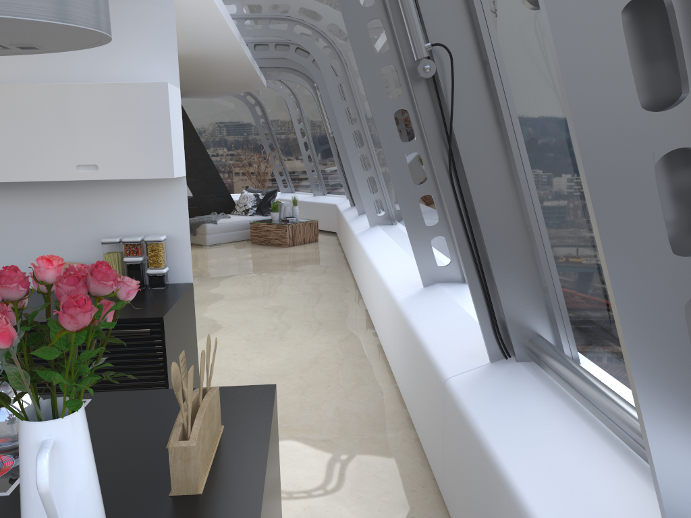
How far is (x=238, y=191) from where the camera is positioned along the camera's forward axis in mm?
14102

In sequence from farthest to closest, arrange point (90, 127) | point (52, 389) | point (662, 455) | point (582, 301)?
point (90, 127) > point (582, 301) > point (662, 455) > point (52, 389)

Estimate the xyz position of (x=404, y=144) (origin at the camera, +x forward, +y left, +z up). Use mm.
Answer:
(3982, -393, 766)

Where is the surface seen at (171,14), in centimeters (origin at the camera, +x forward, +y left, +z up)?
(348, 102, 142)

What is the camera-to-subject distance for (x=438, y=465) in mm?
2846

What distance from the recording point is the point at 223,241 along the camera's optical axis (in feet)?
36.7

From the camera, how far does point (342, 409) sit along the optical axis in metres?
3.87

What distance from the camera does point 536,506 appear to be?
5.52 feet

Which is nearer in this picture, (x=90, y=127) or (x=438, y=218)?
(x=90, y=127)

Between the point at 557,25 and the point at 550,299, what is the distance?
1.57 m

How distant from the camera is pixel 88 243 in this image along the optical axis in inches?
145

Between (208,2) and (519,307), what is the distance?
3.89m

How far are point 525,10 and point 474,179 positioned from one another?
0.70m

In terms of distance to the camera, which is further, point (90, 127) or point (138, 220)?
point (138, 220)

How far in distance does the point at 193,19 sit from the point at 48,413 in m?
5.13

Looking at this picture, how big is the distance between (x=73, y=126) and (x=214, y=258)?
21.5ft

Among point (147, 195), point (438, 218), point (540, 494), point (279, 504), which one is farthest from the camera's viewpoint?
point (438, 218)

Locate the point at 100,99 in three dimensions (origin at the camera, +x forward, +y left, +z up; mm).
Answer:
(3214, 1314, 857)

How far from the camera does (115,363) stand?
118 inches

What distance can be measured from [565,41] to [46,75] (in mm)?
3282

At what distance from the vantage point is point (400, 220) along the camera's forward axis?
689 centimetres

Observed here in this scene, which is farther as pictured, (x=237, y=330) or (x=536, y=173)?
(x=237, y=330)

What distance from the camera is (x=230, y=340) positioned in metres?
5.37
